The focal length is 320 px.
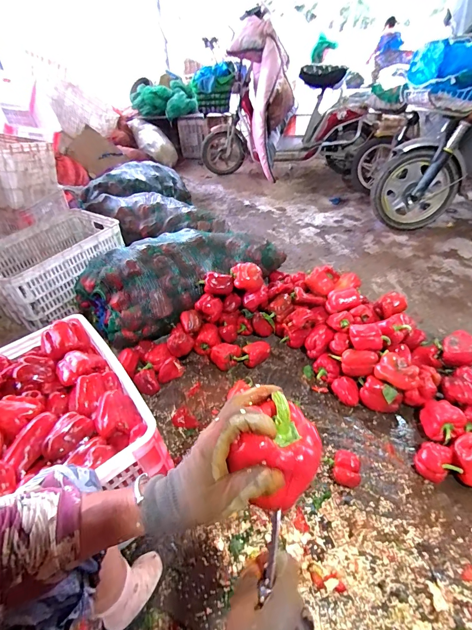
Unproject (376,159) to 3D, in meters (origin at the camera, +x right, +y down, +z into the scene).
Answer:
(0.883, -0.972, 2.016)

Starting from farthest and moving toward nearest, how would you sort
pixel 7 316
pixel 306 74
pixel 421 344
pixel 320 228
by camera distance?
pixel 306 74 → pixel 320 228 → pixel 7 316 → pixel 421 344

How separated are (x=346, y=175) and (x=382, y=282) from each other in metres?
1.25

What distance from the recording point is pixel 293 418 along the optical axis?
34.5 cm

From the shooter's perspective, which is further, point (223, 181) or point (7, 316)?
point (223, 181)

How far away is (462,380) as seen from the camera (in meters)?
0.93

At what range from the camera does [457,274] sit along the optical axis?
4.689 feet

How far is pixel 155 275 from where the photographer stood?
3.724 feet

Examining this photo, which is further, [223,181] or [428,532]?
[223,181]

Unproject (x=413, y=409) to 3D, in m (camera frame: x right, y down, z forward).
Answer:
(0.516, 0.274, 0.935)

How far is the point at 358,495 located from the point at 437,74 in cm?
157.5

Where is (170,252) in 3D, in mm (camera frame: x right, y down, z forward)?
(-241, -229, 1177)

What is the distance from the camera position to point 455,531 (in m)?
0.72

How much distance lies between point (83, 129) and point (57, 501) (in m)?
2.73

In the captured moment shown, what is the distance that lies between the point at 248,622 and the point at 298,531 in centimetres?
53.0

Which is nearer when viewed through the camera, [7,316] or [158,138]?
[7,316]

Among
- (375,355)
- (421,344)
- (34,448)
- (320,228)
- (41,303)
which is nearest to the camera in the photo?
(34,448)

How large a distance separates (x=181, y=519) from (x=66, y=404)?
562 millimetres

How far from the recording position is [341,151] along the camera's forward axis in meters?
2.21

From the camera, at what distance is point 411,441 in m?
0.88

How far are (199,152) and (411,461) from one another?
257.8 cm

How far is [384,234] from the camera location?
1.68 m

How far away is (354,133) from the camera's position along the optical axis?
6.922 ft
